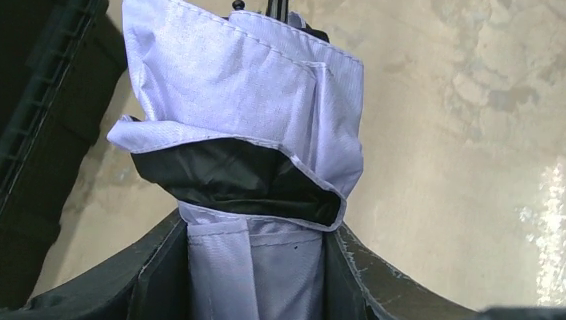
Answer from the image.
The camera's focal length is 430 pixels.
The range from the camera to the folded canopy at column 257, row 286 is 10.9 centimeters.
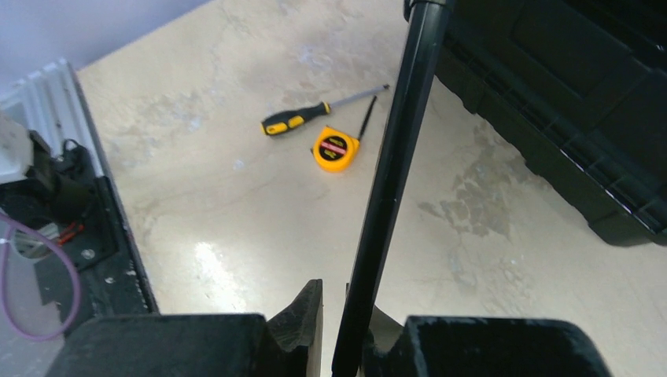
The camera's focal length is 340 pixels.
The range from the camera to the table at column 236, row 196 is 48.9 centimeters.
